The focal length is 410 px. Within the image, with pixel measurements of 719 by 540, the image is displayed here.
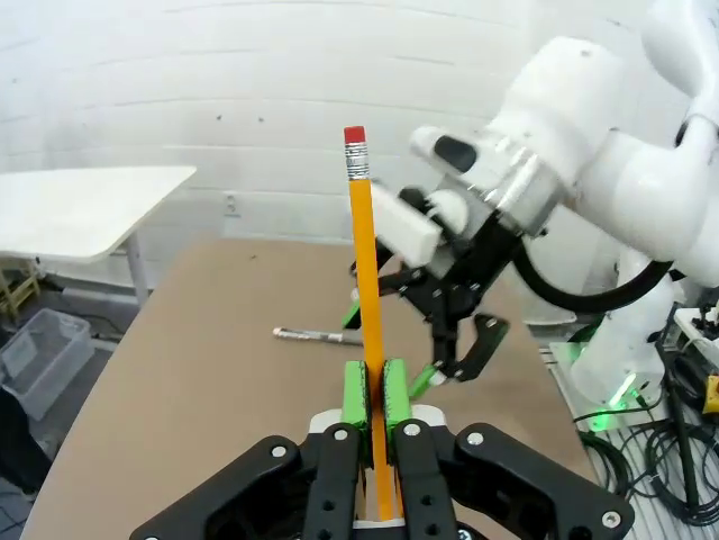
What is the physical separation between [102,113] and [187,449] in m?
1.67

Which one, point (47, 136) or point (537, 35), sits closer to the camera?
point (537, 35)

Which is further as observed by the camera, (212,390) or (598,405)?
(598,405)

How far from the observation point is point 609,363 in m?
0.59

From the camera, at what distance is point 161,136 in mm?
1502

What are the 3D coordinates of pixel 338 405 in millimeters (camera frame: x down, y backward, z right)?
(147, -444, -23)

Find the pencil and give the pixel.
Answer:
(362, 271)

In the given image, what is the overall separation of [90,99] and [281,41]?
0.90m

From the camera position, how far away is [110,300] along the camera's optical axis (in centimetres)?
186.8

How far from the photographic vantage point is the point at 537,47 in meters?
1.29

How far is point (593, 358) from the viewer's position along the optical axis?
627 millimetres

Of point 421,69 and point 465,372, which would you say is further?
point 421,69

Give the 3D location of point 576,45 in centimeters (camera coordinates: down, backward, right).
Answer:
(-18.5, -25.7, 17.6)

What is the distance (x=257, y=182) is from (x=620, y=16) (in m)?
1.70

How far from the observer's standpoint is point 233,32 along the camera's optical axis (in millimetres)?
1284

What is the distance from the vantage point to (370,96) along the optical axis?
142.7 centimetres

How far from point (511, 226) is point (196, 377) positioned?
1.275 feet

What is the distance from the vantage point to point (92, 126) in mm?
1457
